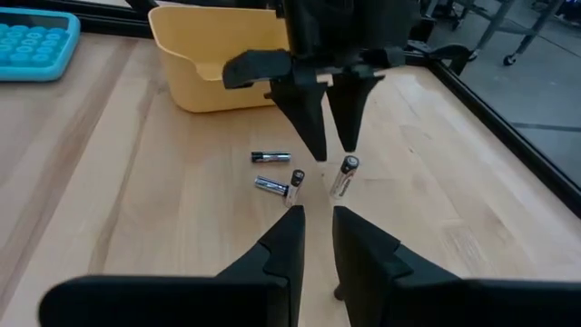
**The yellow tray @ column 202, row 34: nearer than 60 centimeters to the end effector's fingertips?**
Yes.

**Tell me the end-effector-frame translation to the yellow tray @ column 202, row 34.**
Left 13.2 centimeters / up 8.3 centimeters / forward 33.2 centimeters.

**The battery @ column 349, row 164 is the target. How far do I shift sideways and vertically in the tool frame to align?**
Right 4.0 centimeters / down 3.5 centimeters.

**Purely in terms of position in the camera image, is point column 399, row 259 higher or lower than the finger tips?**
Lower.

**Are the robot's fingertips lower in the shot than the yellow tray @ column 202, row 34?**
Yes.

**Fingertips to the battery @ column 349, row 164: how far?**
About 15.6 centimeters.

